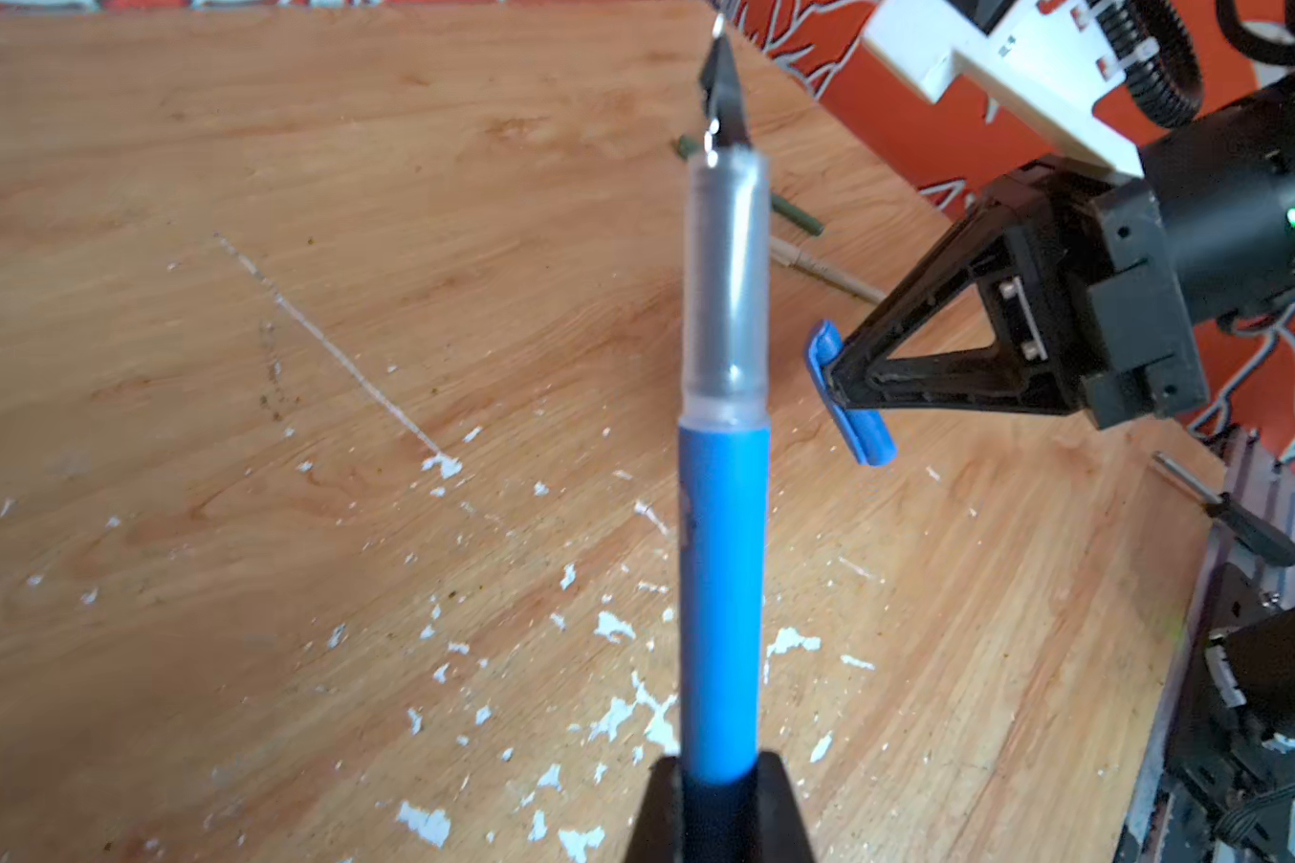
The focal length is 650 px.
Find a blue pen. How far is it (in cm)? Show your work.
Position in the image: (725, 431)
Endpoints: (681, 506), (766, 506)
Size in the image = 766 - 681 = 85 px
True size ≈ 1.1 cm
Depth = focal length * true size / size in the image = 650 * 1.1 / 85 = 8.4 cm
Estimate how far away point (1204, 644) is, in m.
0.43
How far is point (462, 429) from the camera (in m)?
0.32
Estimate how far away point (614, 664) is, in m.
0.28
